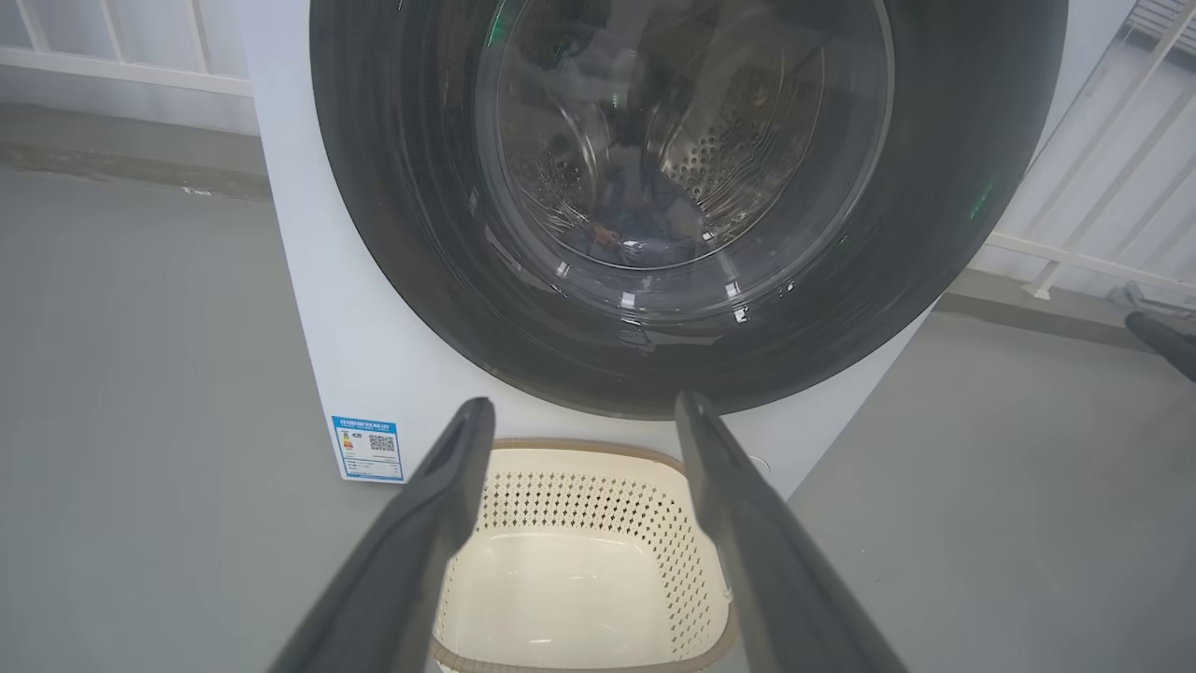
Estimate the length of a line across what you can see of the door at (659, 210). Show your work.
Physical size ≈ 45.2 cm
Opposite edges: (348, 210), (1003, 210)
Apparent size = 1003 - 348 = 655 px
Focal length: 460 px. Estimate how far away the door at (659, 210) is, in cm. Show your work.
Depth = focal length · physical size / apparent size = 460 · 45.2 / 655 = 31.7 cm
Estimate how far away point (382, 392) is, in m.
0.46
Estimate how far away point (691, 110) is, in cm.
34.8
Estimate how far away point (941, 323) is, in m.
1.25
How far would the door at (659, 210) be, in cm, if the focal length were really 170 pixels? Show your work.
Depth = focal length · physical size / apparent size = 170 · 45.2 / 655 = 11.7 cm
